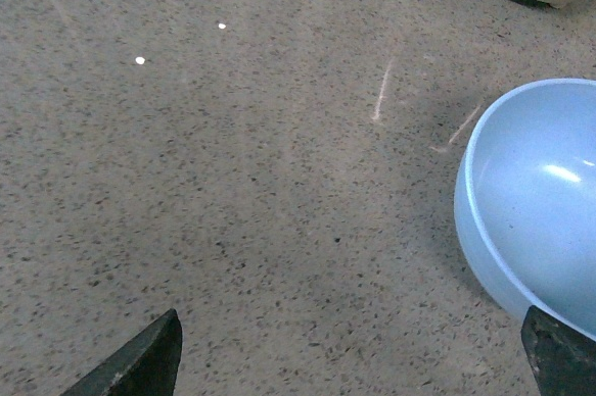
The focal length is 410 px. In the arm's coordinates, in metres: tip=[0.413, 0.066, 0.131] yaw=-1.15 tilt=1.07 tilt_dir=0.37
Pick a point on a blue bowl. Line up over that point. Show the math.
Blue bowl: at (546, 192)
Going straight down, the gripper lands at: (302, 392)
Offset right in the image ≈ 0.137 m
Offset up in the image ≈ 0.111 m
Image right, in the arm's axes = (cos(yaw), sin(yaw)) = (cos(-1.15), sin(-1.15)) = (0.408, -0.913)
Image up, in the arm's axes = (-sin(yaw), cos(yaw)) = (0.913, 0.408)
Move = offset right × image right + offset up × image up = 0.137 × (0.408, -0.913) + 0.111 × (0.913, 0.408) = (0.157, -0.080) m
Target = tip + move = (0.413, 0.066) + (0.157, -0.080) = (0.570, -0.014) m
Distance to move = √(0.157² + (-0.080)²) = 0.176 m
Already lined up (within 0.02 m)? 0.176 ≥ 0.02, so no
